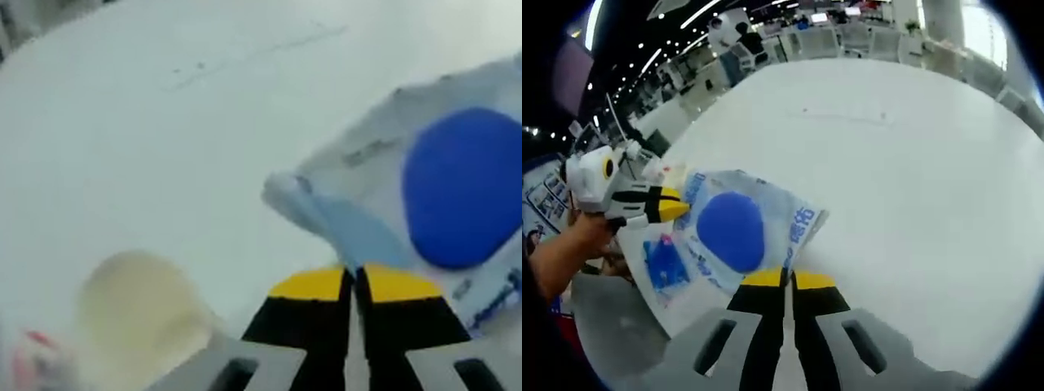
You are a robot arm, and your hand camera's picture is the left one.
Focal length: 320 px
camera-to-bench located at (161, 111) distance - 34 centimeters
camera-to-cup located at (139, 304) distance - 13 centimeters
camera-to-spot at (345, 142) distance - 16 centimeters
camera-to-spot at (460, 287) distance - 12 centimeters
camera-to-spot at (377, 189) distance - 15 centimeters
